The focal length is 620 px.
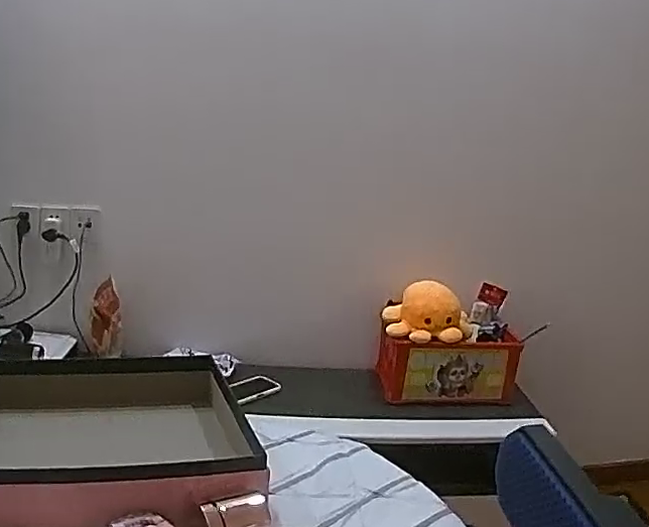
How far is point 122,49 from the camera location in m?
1.36

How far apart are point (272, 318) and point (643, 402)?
3.833ft

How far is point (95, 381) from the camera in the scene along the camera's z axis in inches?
24.94

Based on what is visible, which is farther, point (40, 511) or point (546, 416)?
point (546, 416)

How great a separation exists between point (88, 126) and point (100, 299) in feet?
1.38

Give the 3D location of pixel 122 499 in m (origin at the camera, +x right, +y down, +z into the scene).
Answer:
(-0.152, 0.185, 0.440)

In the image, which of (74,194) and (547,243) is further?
(547,243)

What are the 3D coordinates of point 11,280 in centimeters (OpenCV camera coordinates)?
(-79.9, 4.7, 145.4)

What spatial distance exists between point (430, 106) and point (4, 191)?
108.4 centimetres

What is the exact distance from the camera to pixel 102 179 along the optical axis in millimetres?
1431

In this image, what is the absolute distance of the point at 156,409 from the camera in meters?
0.65

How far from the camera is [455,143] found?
1486 millimetres

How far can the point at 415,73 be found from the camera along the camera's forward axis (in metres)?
1.44

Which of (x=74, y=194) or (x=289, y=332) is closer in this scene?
(x=74, y=194)

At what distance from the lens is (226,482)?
1.541 ft

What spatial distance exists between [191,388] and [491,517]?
923 mm

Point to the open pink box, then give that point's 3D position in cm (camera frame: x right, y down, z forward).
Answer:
(104, 448), at (-21.0, 18.2, 55.9)

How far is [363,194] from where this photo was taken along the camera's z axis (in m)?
1.50
